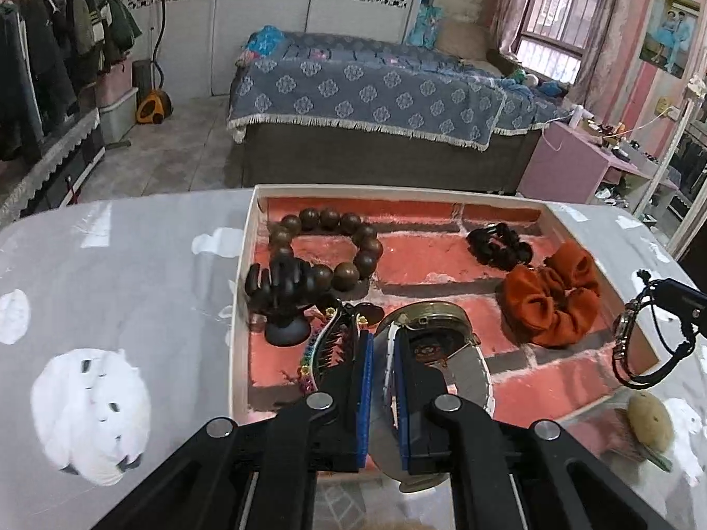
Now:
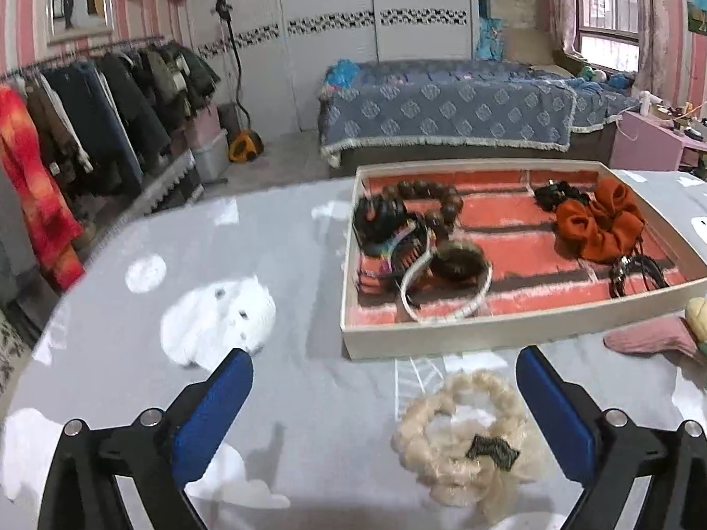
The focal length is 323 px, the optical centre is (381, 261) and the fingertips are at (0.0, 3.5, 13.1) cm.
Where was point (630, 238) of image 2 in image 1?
[587, 321]
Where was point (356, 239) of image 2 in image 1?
[245, 306]
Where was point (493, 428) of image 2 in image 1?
out of view
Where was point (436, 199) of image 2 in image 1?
[348, 236]
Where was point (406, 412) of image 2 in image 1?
out of view
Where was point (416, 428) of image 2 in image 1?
out of view
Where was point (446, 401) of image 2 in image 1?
out of view
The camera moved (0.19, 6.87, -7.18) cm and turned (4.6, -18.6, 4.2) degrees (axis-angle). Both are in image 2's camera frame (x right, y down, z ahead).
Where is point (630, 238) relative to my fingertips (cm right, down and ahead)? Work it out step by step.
Match in image 1: (587, 321)
Lens distortion: too large to triangulate
Depth ≈ 23.4 cm
Right of the camera ≈ 23.1 cm
Down from the camera ≈ -2.1 cm
Offset = (right, down, depth) - fingertips = (23.1, -2.1, 23.4) - (0.0, 3.5, 13.1) = (23.1, -5.6, 10.3) cm
Is that point where the fingertips would close? no
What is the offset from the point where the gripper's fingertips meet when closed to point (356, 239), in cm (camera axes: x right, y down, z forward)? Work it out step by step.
Match in image 1: (245, 306)
Lens distortion: small
Corrected for the turn = (245, 306) rotated by (-4.6, 18.6, -4.2) degrees = (360, 334)
Shift in y = 334 - 239 = 95 px
Pixels from centre = 334 - 261 = 73 px
Depth = (focal length × move down - pixels from centre × move ahead) / shift = (323 × 6.87 - 73 × (-7.18)) / 95 = (2219.01 - (-524.14)) / 95 = 2743.15 / 95 = 28.9 cm
Right of the camera = (x - centre x) × depth / focal length = (356 - 381) × 28.9 / 323 = -2.2 cm
Down from the camera = (y - centre y) × depth / focal length = (239 - 261) × 28.9 / 323 = -2.0 cm
Offset = (right, down, depth) - fingertips = (-2.2, -2.0, 28.9) - (0.0, 3.5, 13.1) = (-2.2, -5.5, 15.8) cm
Is that point where the fingertips would close? no
